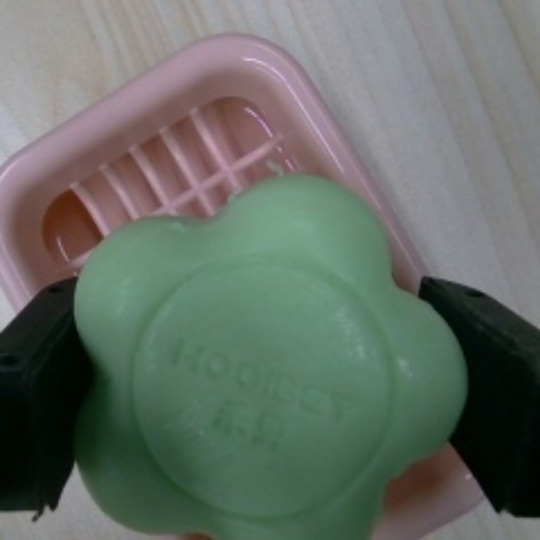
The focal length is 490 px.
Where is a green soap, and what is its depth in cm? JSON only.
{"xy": [280, 388], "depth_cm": 6.7}
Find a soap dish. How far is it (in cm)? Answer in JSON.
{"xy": [217, 124], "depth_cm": 12.8}
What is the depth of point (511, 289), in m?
0.137
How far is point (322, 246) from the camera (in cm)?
6.9
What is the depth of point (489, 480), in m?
0.075
